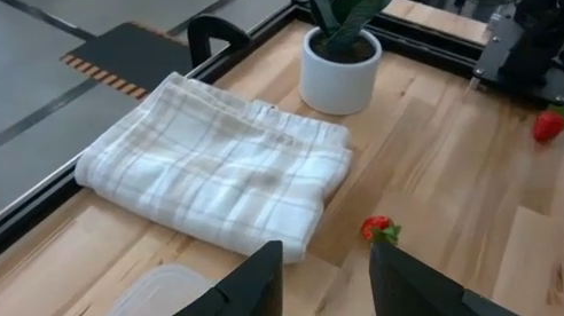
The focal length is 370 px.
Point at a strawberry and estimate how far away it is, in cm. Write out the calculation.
Location: (550, 121)
Opposite edges: (537, 116), (557, 136)
Size in pixels = sqrt((557 - 537)**2 + (136 - 116)**2) = 28 px
True size ~ 3.4 cm
Depth = focal length * true size / size in pixels = 370 * 3.4 / 28 = 44.9 cm
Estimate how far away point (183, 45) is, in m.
2.09
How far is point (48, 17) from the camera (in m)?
2.25
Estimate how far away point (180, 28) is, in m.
2.25
